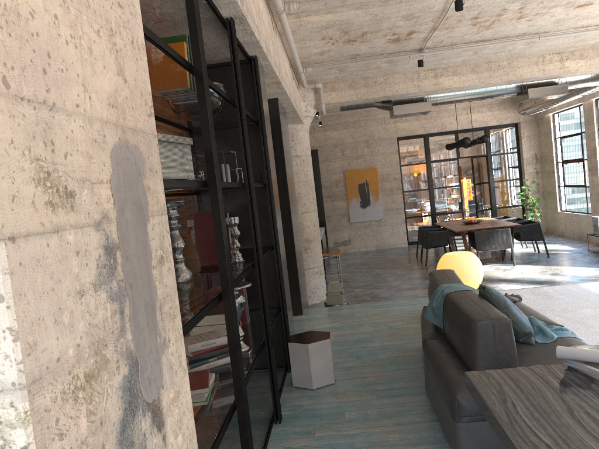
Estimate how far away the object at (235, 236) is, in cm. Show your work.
Endpoints: (228, 213), (234, 263)
True size ≈ 34.1 cm
Size in pixels = √((234 - 228)² + (263 - 213)²) = 50 px
Focal length ≈ 520 px
Depth = focal length · true size / size in pixels = 520 · 34.1 / 50 = 354.6 cm
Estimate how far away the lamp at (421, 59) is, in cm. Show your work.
Endpoints: (421, 49), (420, 67)
True size ≈ 25.0 cm
Size in pixels = √((421 - 420)² + (67 - 49)²) = 18 px
Depth = focal length · true size / size in pixels = 520 · 25.0 / 18 = 722.2 cm
